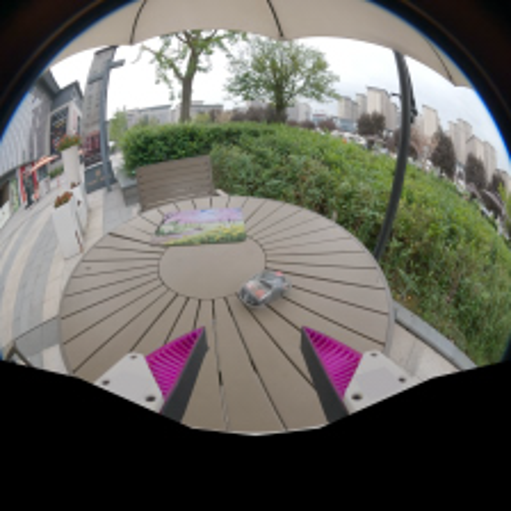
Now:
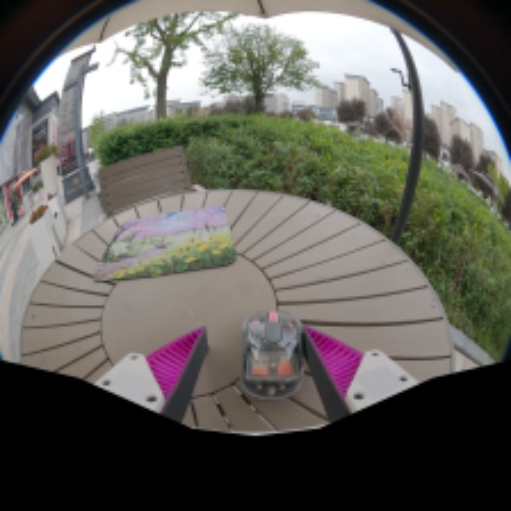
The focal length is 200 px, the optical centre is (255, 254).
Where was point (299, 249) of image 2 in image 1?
[286, 237]
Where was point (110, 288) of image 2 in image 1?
[164, 249]
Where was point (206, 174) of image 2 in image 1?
[226, 179]
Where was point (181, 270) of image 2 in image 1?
[212, 242]
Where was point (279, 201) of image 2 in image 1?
[281, 207]
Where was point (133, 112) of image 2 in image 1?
[155, 110]
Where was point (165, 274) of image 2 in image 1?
[202, 244]
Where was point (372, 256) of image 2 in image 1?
[336, 245]
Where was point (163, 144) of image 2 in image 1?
[187, 147]
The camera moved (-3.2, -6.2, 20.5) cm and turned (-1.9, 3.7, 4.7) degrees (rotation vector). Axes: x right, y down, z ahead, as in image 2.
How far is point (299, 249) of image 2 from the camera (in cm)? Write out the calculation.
Same point in image 1: (286, 237)
Lens distortion: small
Without the rotation = (286, 237) rotated by (1.9, -3.7, -4.7) degrees = (271, 229)
Parallax in x = 271 - 299 = -28 px
Pixels from centre = 271 - 255 = 16 px
Depth = (focal length × move right - pixels from centre × move ahead) / parallax = (200 × (-3.2) - 16 × 20.5) / (-28) = (-640 - 328) / (-28) = -968 / (-28) = 34.6 cm
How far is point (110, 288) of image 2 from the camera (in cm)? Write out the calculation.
Same point in image 1: (164, 249)
Lens distortion: too large to triangulate
Depth by eye ≈ 25.7 cm
